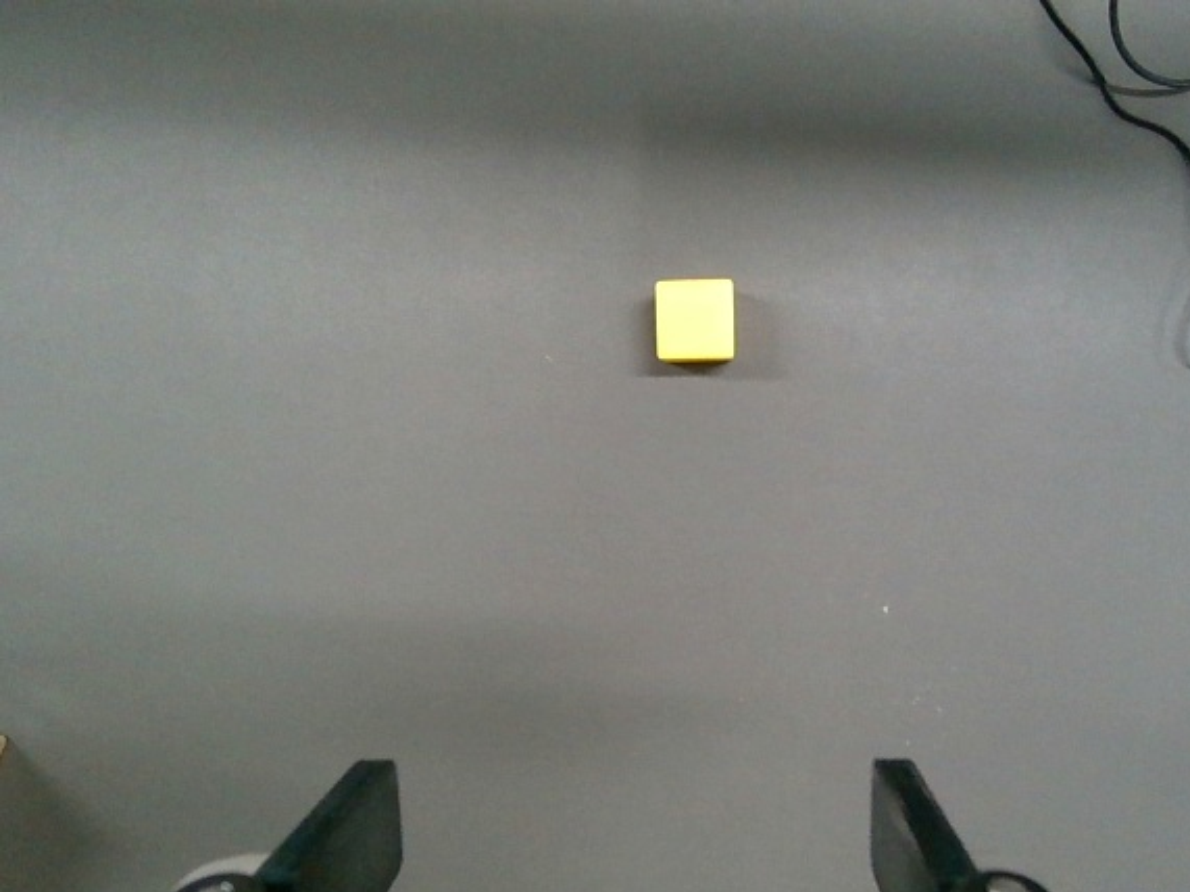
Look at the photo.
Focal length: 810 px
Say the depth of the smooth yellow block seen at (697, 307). 0.515 metres
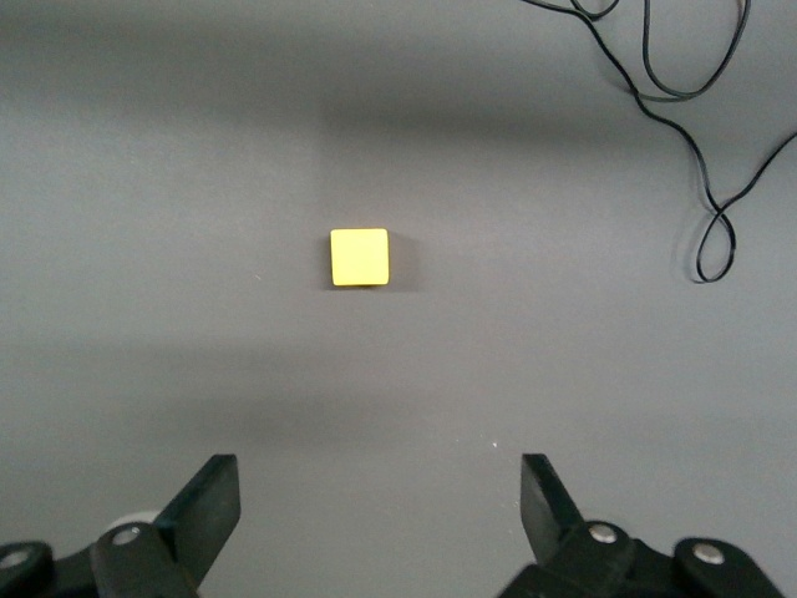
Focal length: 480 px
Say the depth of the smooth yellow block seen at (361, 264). 0.434 metres
